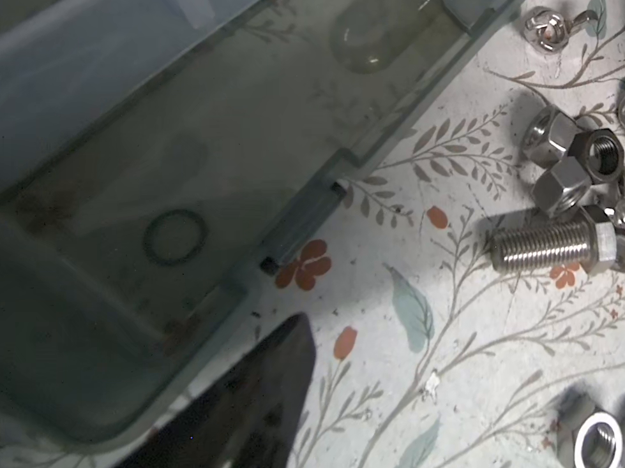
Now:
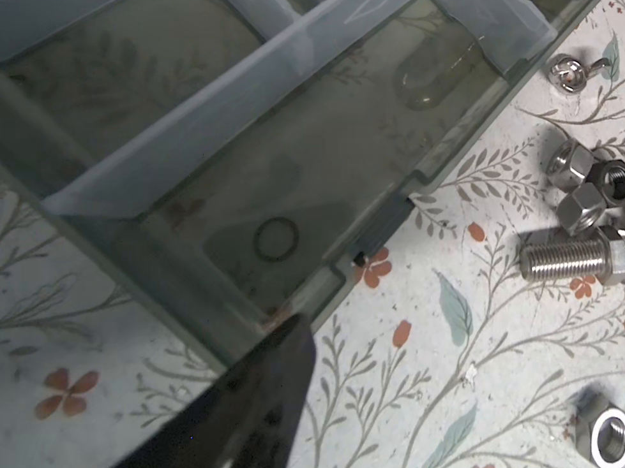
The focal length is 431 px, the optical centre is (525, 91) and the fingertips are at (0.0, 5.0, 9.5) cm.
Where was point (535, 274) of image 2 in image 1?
[509, 264]
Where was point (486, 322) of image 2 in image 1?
[451, 323]
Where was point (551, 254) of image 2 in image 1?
[527, 240]
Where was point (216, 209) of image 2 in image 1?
[88, 203]
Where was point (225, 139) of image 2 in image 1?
[96, 111]
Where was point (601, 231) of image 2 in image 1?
[585, 211]
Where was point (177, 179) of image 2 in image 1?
[26, 165]
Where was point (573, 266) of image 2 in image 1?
[554, 253]
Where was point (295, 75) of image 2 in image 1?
[188, 27]
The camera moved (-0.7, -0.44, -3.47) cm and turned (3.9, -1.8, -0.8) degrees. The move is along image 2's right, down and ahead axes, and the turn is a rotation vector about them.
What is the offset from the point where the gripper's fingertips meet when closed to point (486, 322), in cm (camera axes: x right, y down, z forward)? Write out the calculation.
In image 1: (451, 323)
Lens distortion: small
Without the rotation = (451, 323) rotated by (-3.9, 1.8, 0.8) degrees = (459, 360)
Shift in y = 360 − 322 = 38 px
Pixels from centre = 360 − 91 = 269 px
Depth = (focal length × move down − pixels from centre × move ahead) ÷ shift = (431 × (-0.44) − 269 × (-3.47)) ÷ 38 = (-189.64 − (-933.43)) ÷ 38 = 743.79 ÷ 38 = 19.6 cm
Right of the camera ≈ -1.8 cm
Down from the camera ≈ 9.9 cm
From the fingertips = (right, down, depth) − fingertips = (-1.8, 9.9, 19.6) − (0.0, 5.0, 9.5) = (-1.8, 4.9, 10.1) cm
Between the fingers? no
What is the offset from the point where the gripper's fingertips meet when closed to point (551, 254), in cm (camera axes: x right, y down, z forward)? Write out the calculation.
In image 1: (527, 240)
Lens distortion: small, but non-square pixels can throw off triangulation
Estimated depth ≈ 19.9 cm
Right of the camera ≈ 1.2 cm
Down from the camera ≈ 7.0 cm
From the fingertips = (right, down, depth) − fingertips = (1.2, 7.0, 19.9) − (0.0, 5.0, 9.5) = (1.2, 2.0, 10.4) cm
Between the fingers? no
